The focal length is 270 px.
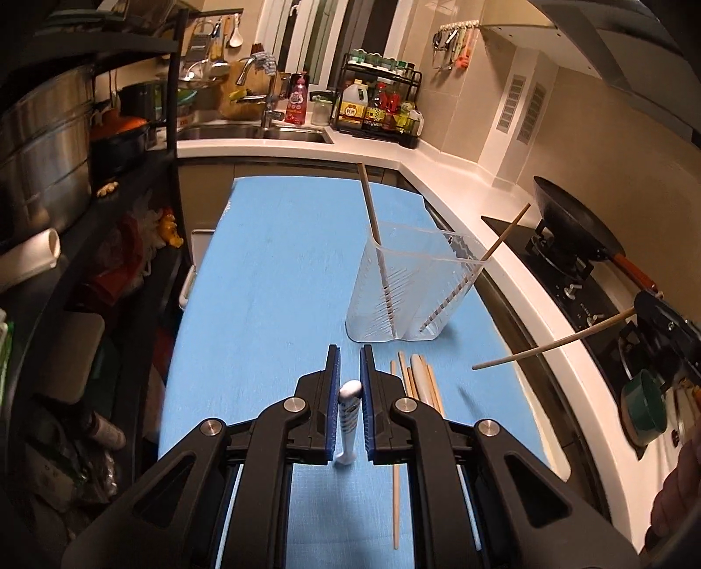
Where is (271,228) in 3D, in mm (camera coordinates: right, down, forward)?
(-157, -112, 507)

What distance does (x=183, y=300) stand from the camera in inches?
33.34

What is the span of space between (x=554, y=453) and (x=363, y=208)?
0.649 m

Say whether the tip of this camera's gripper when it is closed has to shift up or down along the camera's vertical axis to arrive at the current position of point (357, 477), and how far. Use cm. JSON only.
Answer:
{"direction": "down", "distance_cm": 16.2}

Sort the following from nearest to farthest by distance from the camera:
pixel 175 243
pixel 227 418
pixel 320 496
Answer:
pixel 320 496 → pixel 227 418 → pixel 175 243

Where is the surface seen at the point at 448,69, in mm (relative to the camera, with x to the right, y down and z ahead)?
(433, -960, 853)

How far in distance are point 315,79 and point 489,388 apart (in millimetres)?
1544

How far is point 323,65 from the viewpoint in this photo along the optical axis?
1.082 metres

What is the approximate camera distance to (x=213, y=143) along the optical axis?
2.436 feet

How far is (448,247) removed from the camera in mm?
323

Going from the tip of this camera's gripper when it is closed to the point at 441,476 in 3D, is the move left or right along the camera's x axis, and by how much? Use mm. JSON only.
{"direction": "right", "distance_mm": 21}

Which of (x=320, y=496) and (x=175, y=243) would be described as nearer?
(x=320, y=496)

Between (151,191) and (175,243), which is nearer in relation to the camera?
(151,191)

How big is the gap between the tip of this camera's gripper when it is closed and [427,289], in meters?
0.205

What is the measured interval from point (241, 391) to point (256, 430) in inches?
9.39

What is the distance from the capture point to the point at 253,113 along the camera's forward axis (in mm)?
1034

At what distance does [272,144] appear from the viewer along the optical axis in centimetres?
79.9

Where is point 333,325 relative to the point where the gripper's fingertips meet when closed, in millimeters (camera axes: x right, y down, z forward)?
(-24, 21, 238)

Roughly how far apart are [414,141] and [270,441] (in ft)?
4.463

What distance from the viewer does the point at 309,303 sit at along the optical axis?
0.389 metres

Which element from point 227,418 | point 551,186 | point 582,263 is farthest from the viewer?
point 551,186

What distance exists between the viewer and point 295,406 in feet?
0.248

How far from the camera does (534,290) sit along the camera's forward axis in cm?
45.9

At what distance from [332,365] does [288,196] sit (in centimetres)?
59.1

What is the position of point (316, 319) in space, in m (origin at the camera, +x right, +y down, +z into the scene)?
(-0.048, 0.047, 0.369)

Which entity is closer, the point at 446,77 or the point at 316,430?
the point at 316,430

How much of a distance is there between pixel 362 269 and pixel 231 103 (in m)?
1.205
